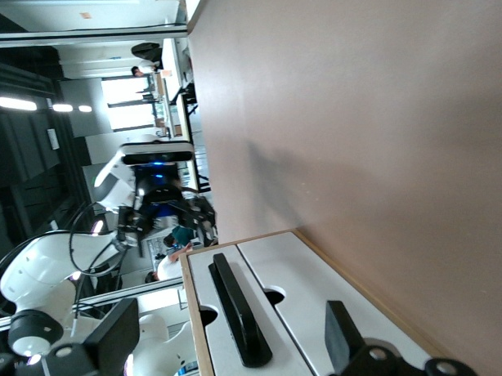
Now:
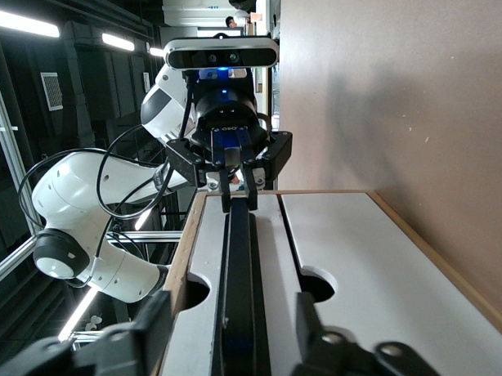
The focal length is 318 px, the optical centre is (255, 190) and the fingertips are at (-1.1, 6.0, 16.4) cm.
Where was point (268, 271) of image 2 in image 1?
[247, 293]
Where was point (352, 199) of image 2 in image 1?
[284, 237]
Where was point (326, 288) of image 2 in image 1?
[279, 296]
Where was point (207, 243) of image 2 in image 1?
[203, 286]
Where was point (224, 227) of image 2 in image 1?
[211, 274]
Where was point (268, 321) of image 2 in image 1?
[256, 319]
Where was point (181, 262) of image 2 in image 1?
[192, 301]
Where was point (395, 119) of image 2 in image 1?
[298, 184]
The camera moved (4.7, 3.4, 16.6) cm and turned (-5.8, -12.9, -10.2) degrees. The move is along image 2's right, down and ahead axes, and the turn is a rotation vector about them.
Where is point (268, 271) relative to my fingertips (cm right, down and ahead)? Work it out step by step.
In image 1: (247, 293)
Lens distortion: small
Corrected for the turn = (247, 293) rotated by (5.8, 12.9, 10.2) degrees = (303, 263)
Parallax in x = 303 - 268 = 35 px
Pixels from centre = 303 - 255 = 48 px
Depth = (focal length * move right - pixels from centre * move ahead) / parallax = (318 * 4.7 - 48 * 16.6) / 35 = (1494.6 - 796.8) / 35 = 697.8 / 35 = 19.9 cm
Right of the camera = (x - centre x) * depth / focal length = (268 - 255) * 19.9 / 318 = 0.8 cm
Down from the camera = (y - centre y) * depth / focal length = (271 - 190) * 19.9 / 318 = 5.1 cm
From the fingertips = (right, down, depth) - fingertips = (0.8, 5.1, 19.9) - (-1.1, 6.0, 16.4) = (1.9, -0.9, 3.5) cm
Would closing now pinch that exact spot? no
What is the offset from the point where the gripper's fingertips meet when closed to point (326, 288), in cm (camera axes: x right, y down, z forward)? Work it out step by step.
In image 1: (279, 296)
Lens distortion: small, but the parallax is too slight for a reliable depth
Estimated depth: about 21.1 cm
Right of the camera = (x - centre x) * depth / focal length = (326 - 255) * 21.1 / 318 = 4.7 cm
Down from the camera = (y - centre y) * depth / focal length = (288 - 190) * 21.1 / 318 = 6.5 cm
From the fingertips = (right, down, depth) - fingertips = (4.7, 6.5, 21.1) - (-1.1, 6.0, 16.4) = (5.8, 0.5, 4.7) cm
Would closing now pinch that exact spot? no
